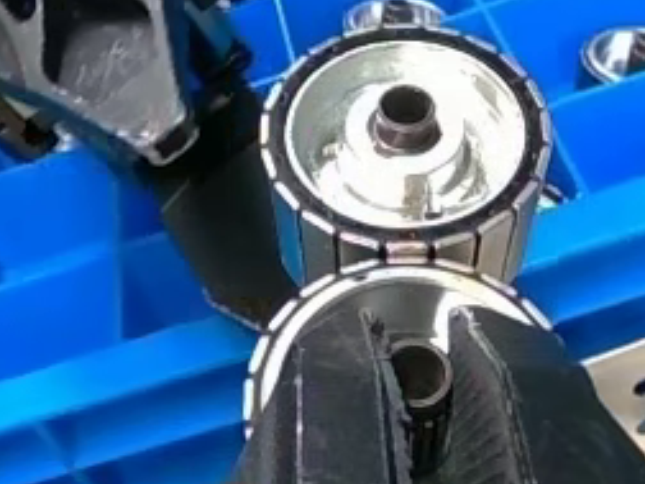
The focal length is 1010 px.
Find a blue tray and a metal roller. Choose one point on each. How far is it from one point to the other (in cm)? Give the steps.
Blue tray: pixel (60, 390), depth ~ 19.9 cm
Metal roller: pixel (405, 139), depth ~ 10.4 cm
Offset across the image ~ 7.0 cm
Depth offset = 19.9 - 10.4 = 9.5 cm
Distance = sqrt(offset across the image**2 + depth offset**2) = sqrt(7.0**2 + 9.5**2) = 11.8 cm
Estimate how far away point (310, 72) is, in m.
0.113
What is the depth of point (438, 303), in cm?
9.9
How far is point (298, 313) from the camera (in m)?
0.099
